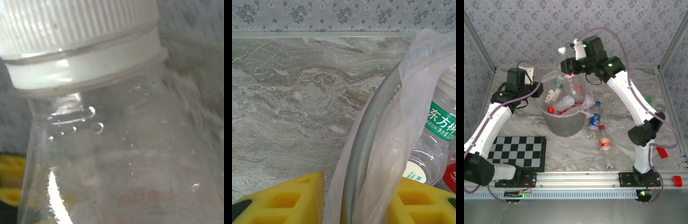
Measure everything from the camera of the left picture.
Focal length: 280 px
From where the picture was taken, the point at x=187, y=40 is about 638 millimeters away.
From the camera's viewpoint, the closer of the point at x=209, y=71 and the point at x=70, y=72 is the point at x=70, y=72.
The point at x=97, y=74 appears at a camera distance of 77 millimeters.
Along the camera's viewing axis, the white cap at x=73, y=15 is 71 millimeters out.
